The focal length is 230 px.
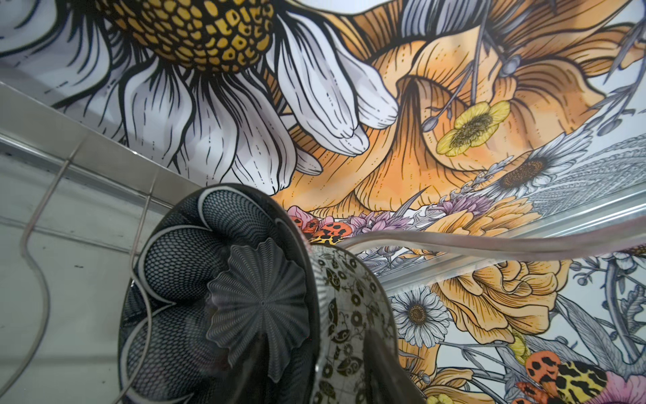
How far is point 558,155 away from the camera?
27.8 centimetres

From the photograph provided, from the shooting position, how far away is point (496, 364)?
1.359 ft

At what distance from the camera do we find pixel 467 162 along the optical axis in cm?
26.3

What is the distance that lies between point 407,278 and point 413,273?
20 millimetres

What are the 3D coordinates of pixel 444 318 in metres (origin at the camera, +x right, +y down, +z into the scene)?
(0.275, 0.210, 0.483)

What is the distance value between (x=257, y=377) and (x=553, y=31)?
271 millimetres

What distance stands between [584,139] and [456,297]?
335mm

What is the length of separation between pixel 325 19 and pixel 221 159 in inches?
5.20

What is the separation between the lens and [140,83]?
148mm

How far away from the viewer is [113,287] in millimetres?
144

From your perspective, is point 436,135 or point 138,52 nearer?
point 138,52

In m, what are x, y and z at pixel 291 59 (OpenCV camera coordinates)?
(-0.017, -0.096, 0.150)

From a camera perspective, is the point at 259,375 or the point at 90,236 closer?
the point at 259,375

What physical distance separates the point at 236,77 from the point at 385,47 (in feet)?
0.339

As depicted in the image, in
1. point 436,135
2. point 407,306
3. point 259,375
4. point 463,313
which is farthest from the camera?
point 407,306

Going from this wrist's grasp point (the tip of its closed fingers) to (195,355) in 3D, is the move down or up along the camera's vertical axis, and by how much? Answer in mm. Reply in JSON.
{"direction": "down", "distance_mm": 22}

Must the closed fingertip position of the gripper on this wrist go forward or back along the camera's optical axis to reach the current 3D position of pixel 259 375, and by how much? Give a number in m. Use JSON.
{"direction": "back", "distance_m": 0.019}

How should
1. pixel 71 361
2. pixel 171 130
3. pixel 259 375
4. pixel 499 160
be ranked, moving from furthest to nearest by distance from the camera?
pixel 499 160
pixel 171 130
pixel 71 361
pixel 259 375

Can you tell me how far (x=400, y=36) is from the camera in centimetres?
14.9

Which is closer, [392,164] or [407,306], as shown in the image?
[392,164]

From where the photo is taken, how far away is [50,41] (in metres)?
0.126

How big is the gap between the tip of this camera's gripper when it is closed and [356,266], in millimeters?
71

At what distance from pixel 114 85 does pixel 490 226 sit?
1.757 ft

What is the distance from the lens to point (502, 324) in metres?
0.428

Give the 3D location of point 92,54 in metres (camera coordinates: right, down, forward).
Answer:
(-0.132, -0.088, 0.133)

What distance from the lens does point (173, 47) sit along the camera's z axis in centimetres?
13.6

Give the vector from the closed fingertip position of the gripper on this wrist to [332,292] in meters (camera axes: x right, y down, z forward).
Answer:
(0.015, 0.012, 0.098)
